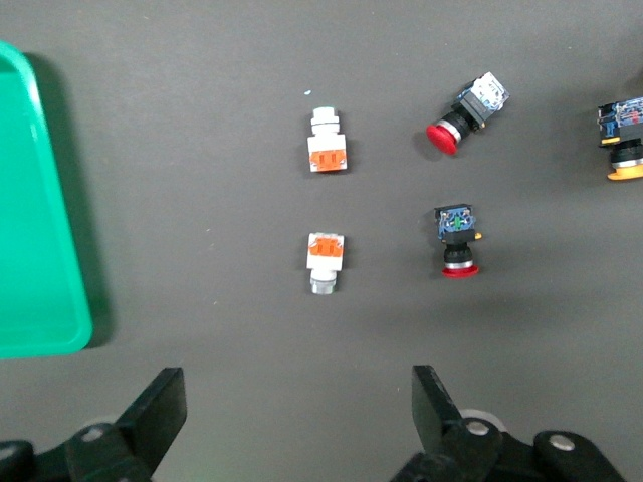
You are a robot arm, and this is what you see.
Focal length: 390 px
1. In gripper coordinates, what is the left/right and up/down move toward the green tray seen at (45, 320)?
32.4 centimetres left; 5.4 centimetres down
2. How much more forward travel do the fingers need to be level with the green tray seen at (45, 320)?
29.3 centimetres
